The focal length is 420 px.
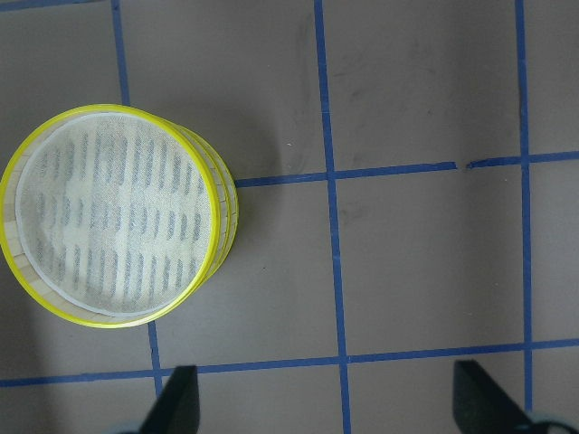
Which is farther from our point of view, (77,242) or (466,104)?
(466,104)

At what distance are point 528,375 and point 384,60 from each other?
1.450 ft

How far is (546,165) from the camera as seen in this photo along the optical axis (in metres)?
0.509

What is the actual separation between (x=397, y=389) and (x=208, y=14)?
0.527 metres

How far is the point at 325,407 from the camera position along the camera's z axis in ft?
1.806

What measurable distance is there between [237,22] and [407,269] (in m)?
0.368

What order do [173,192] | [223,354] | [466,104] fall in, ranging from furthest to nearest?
[223,354] > [466,104] > [173,192]

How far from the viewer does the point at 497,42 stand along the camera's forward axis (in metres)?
0.494

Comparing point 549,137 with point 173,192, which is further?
point 549,137

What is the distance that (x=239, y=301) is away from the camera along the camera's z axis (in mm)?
537

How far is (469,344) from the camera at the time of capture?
1.760ft

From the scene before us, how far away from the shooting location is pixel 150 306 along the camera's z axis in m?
0.441

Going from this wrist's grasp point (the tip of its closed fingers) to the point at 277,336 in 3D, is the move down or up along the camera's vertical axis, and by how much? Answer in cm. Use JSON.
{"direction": "down", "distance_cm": 9.9}

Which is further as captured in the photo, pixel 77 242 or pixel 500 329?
pixel 500 329

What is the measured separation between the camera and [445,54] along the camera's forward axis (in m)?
0.497

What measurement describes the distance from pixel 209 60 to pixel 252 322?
0.332m

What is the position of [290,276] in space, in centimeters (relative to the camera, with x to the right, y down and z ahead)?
(-0.5, 7.9, 53.2)

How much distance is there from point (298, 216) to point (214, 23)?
0.829 feet

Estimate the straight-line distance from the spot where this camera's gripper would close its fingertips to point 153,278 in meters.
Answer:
0.328

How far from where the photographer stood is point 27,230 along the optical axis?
0.432 metres

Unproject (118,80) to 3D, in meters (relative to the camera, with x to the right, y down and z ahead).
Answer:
(-0.216, -0.164, 0.510)

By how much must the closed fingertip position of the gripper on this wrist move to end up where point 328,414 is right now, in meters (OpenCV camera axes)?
(0.034, 0.205, 0.392)

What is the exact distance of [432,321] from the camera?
1.753 ft

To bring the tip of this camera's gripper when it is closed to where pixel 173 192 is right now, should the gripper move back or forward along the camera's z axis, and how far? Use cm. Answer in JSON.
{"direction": "forward", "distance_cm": 27.7}

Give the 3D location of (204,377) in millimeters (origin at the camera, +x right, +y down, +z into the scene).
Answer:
(-120, 215, 550)

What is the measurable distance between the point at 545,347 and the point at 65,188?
1.983 feet

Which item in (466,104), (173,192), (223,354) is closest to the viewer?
(173,192)
